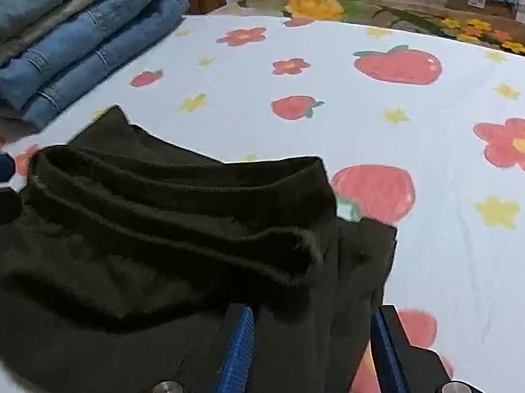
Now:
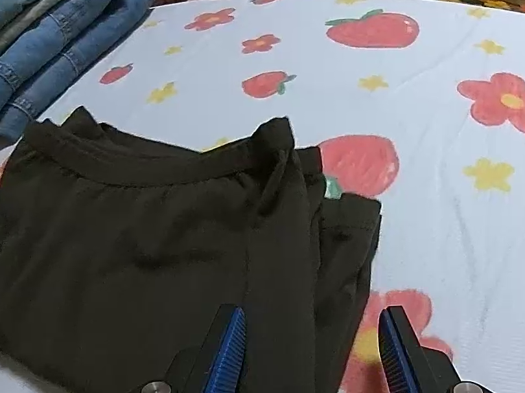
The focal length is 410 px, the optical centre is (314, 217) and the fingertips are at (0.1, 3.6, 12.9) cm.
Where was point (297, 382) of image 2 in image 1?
[311, 389]
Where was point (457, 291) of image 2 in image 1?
[461, 315]
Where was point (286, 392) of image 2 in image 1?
out of view
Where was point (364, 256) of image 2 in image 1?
[379, 276]
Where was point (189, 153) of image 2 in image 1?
[217, 165]
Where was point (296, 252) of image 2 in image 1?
[320, 266]
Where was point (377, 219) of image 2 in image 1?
[393, 243]
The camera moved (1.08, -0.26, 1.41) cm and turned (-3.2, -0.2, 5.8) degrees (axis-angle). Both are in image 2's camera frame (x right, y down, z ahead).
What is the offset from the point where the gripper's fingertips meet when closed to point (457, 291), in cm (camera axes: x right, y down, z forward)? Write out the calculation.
In image 1: (461, 315)
Lens distortion: too large to triangulate
Depth by eye ≈ 14.9 cm
Right of the camera ≈ 5.5 cm
Down from the camera ≈ 2.9 cm
Offset = (right, down, depth) - fingertips = (5.5, 2.9, 14.9) - (0.1, 3.6, 12.9) = (5.4, -0.7, 2.0) cm
Would the fingertips close on that exact spot? no
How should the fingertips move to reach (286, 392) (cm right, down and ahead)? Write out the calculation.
In image 1: out of view, so can't triangulate
Depth by eye ≈ 11.6 cm
Right of the camera ≈ -0.8 cm
Down from the camera ≈ 5.3 cm
Offset = (right, down, depth) - fingertips = (-0.8, 5.3, 11.6) - (0.1, 3.6, 12.9) = (-0.9, 1.7, -1.3) cm
Would the fingertips close on that exact spot? maybe
